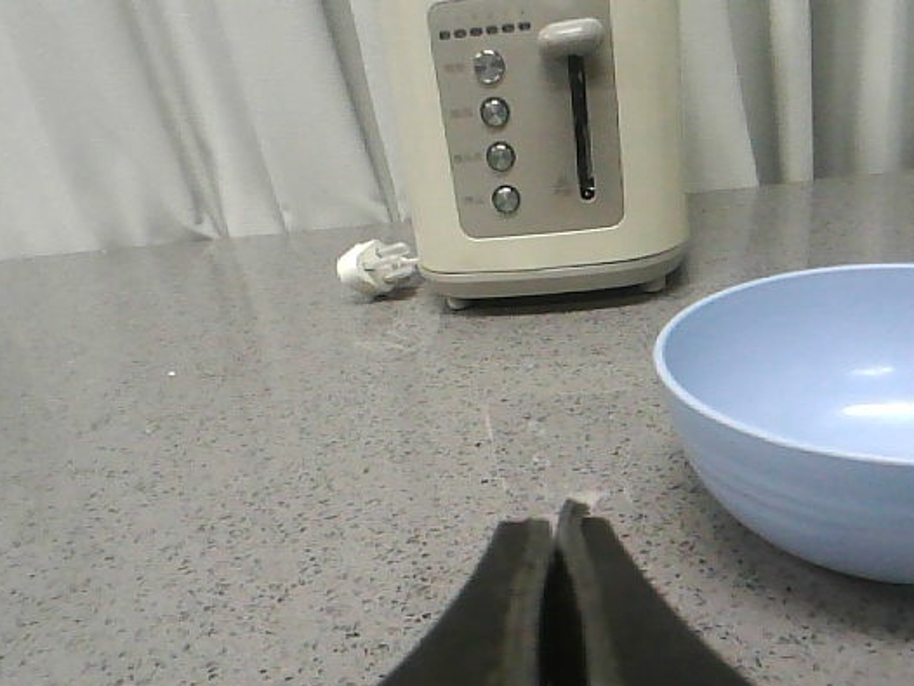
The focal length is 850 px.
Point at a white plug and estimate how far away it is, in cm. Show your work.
Position in the image: (377, 264)
Edge pixels: (360, 244), (394, 288)
Span in the image = √((394 - 360)² + (288 - 244)²) = 56 px
Real span ≈ 3.2 cm
Depth = focal length × real span / span in the image = 850 × 3.2 / 56 = 48.6 cm
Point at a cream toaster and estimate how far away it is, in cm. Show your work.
Position in the image: (541, 141)
Edge pixels: (404, 155), (682, 143)
Span in the image = √((682 - 404)² + (155 - 143)²) = 278 px
Real span ≈ 13.8 cm
Depth = focal length × real span / span in the image = 850 × 13.8 / 278 = 42.2 cm
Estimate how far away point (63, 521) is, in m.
0.31
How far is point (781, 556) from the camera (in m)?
0.25
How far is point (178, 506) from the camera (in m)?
0.31
